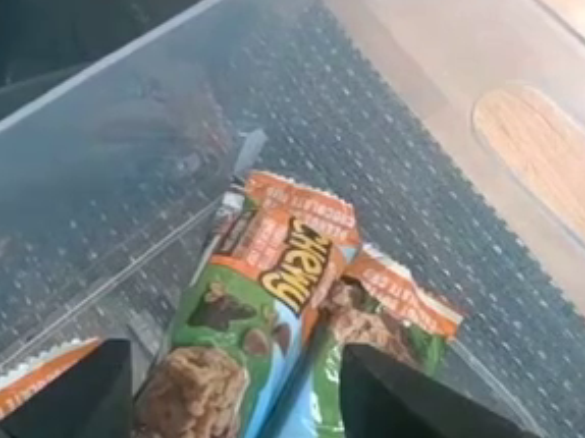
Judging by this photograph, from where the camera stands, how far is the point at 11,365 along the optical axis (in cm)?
15.1

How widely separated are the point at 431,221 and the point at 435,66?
0.06 m

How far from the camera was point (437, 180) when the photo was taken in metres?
0.22

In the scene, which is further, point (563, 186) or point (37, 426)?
point (563, 186)

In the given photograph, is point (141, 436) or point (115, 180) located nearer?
point (141, 436)

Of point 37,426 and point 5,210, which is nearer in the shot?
point 37,426

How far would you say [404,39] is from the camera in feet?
0.81

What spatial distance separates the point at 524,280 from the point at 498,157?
0.04 meters

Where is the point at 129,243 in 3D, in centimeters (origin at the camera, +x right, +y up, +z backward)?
(-4.4, -0.7, -17.5)

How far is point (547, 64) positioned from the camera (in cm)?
26.6

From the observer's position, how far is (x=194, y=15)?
0.21 meters

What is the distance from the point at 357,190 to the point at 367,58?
0.05 meters

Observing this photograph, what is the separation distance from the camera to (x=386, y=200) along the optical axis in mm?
211

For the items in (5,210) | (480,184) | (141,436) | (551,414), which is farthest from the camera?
(480,184)

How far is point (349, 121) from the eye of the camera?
0.22 metres

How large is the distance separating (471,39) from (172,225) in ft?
0.46

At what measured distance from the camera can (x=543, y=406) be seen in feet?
0.64

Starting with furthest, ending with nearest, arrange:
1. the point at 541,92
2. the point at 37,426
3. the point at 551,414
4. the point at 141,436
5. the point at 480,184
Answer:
the point at 541,92, the point at 480,184, the point at 551,414, the point at 141,436, the point at 37,426

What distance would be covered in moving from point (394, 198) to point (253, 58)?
0.06m

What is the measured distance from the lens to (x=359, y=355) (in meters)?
0.10

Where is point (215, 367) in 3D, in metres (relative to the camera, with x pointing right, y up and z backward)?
(-0.016, -0.030, -0.132)

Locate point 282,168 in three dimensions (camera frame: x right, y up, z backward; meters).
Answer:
(-0.004, 0.015, -0.202)

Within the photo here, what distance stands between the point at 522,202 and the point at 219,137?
10.2cm
